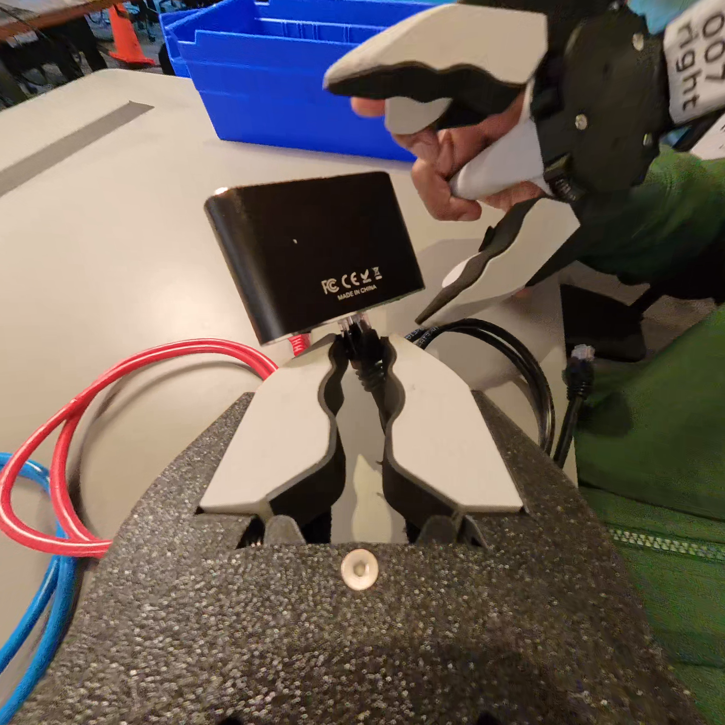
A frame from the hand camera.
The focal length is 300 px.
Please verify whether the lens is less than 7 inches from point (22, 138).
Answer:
No.
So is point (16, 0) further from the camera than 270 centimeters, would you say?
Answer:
No.
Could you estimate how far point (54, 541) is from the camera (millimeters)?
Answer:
132 millimeters.
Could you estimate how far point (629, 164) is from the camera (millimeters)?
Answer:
147 millimeters.
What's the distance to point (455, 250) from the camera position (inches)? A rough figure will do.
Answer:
11 inches.
